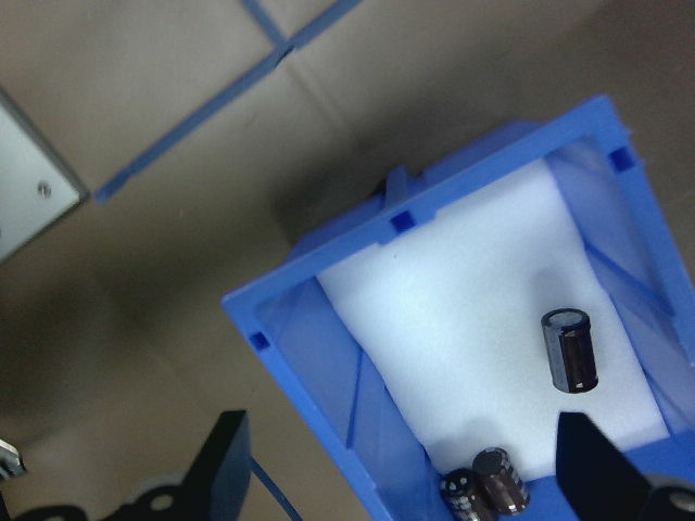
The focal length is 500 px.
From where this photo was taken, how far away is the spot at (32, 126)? approx. 14.7 inches
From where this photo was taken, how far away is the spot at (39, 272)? approx. 16.3 inches
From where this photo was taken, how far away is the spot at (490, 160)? approx. 8.7 inches
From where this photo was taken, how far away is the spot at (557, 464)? approx. 5.5 inches
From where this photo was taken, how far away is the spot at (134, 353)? approx. 16.9 inches
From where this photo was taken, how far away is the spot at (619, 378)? approx. 14.2 inches
